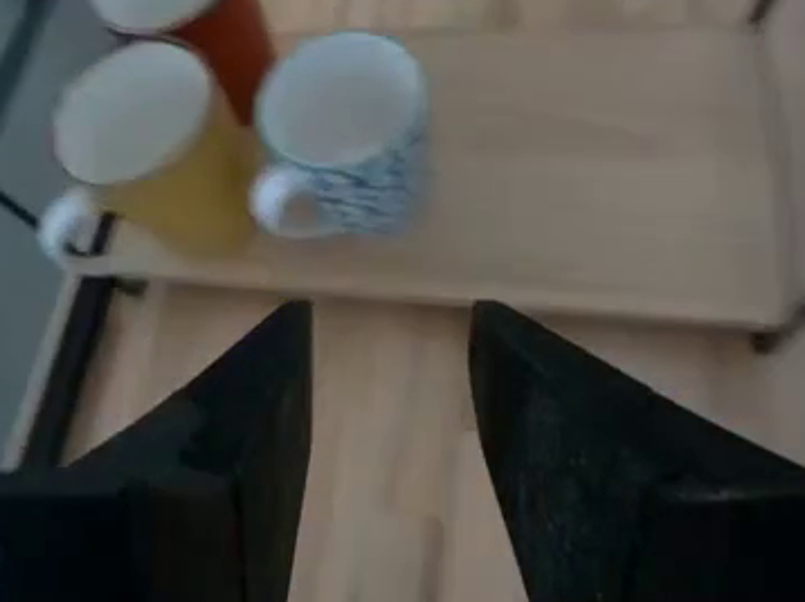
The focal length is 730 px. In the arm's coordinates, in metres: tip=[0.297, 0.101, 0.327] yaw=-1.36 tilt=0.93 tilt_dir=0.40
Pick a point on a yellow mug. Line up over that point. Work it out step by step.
Yellow mug: at (149, 142)
Going straight down, the gripper lands at: (514, 574)
Offset right in the picture ≈ -0.148 m
Offset up in the picture ≈ 0.182 m
Picture right, in the arm's axes = (cos(yaw), sin(yaw)) = (cos(-1.36), sin(-1.36)) = (0.209, -0.978)
Picture up, in the arm's axes = (-sin(yaw), cos(yaw)) = (0.978, 0.209)
Move = offset right × picture right + offset up × picture up = -0.148 × (0.209, -0.978) + 0.182 × (0.978, 0.209) = (0.147, 0.183) m
New position = tip + move = (0.297, 0.101) + (0.147, 0.183) = (0.444, 0.284) m
Distance to move = √(0.147² + 0.183²) = 0.235 m
Lined up already (within 0.02 m)? 0.235 ≥ 0.02, so no
